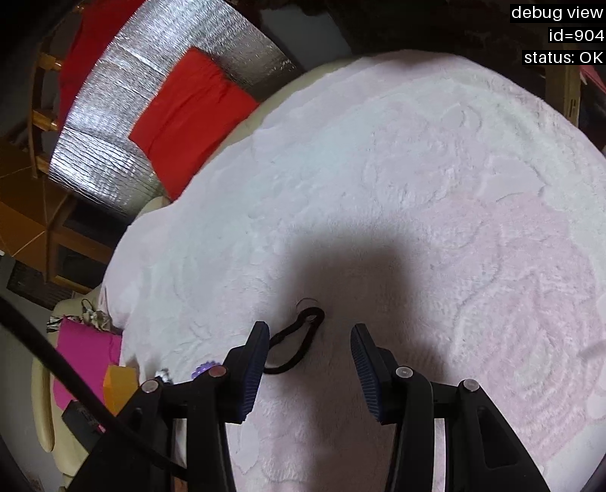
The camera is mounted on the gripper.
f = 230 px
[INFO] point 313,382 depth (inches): 5.8
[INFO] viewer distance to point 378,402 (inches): 2.7
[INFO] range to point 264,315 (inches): 7.5
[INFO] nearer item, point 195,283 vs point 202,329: point 202,329
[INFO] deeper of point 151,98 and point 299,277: point 151,98
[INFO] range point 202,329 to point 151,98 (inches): 33.0
